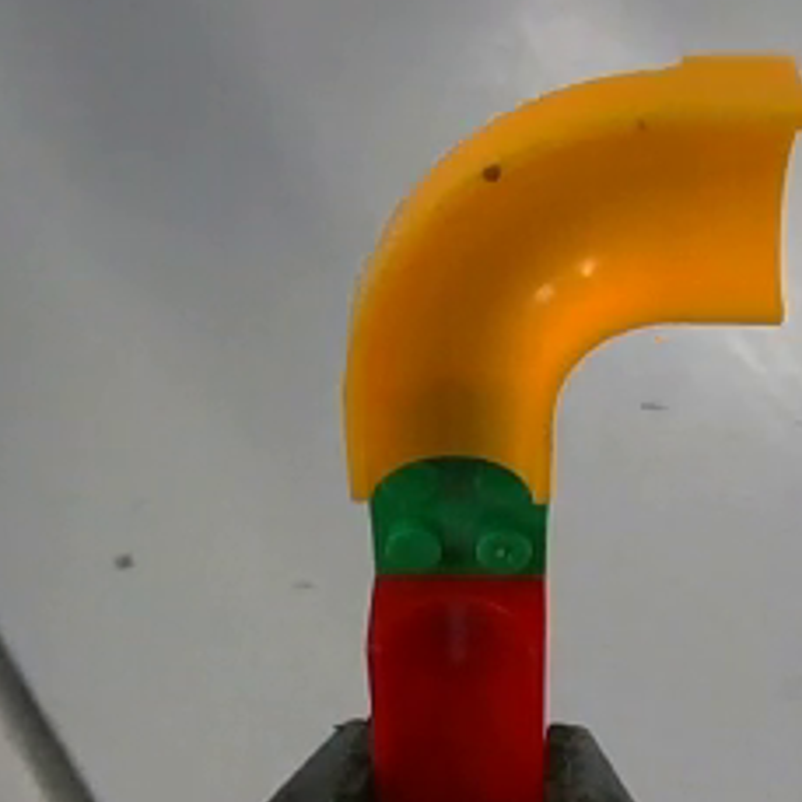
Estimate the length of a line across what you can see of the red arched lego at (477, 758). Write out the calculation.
Physical size ≈ 1.5 cm
Edges: (372, 758), (544, 758)
Size in the image = 544 − 372 = 172 px
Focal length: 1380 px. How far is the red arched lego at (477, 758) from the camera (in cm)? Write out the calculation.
Depth = focal length × physical size / size in the image = 1380 × 1.5 / 172 = 12.0 cm
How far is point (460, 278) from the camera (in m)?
0.094
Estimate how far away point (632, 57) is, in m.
0.271
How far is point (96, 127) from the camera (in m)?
0.350
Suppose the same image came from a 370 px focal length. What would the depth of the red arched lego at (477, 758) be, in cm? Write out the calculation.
Depth = focal length × physical size / size in the image = 370 × 1.5 / 172 = 3.2 cm
